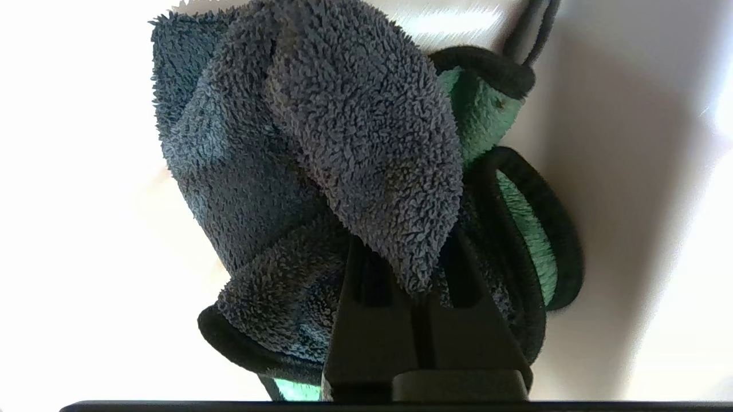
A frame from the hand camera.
Operator: How much distance separates the camera from the spot at <68, 216>? A rough figure will do.
Robot: Its depth is about 5 in.
Operator: How much distance separates the camera from the spot at <82, 273>? A rough figure will do.
Robot: Its depth is about 6 in.
Operator: Length of the straight line joining the spot at <82, 273> and the spot at <68, 216>? A rough figure will do.
Robot: About 1 in.
